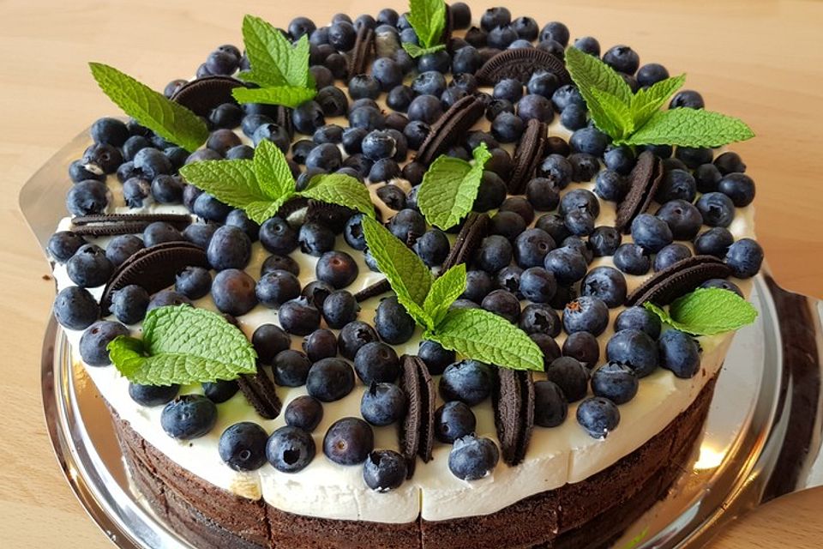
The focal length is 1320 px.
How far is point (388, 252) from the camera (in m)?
0.458
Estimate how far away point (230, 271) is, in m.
0.478
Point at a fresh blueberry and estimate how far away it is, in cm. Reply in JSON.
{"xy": [633, 351], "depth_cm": 45.0}
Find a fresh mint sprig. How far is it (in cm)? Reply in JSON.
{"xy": [271, 184], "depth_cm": 50.1}
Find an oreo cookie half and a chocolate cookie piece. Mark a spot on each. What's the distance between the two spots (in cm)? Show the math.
Oreo cookie half: pixel (678, 280), depth ≈ 47.4 cm
Chocolate cookie piece: pixel (124, 223), depth ≈ 50.4 cm
Offset in the image plane ≈ 20.6 cm
Depth offset = 50.4 - 47.4 = 3.0 cm
Distance = √(offset in the image plane² + depth offset²) = √(20.6² + 3.0²) = 20.8 cm
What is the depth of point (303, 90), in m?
0.556
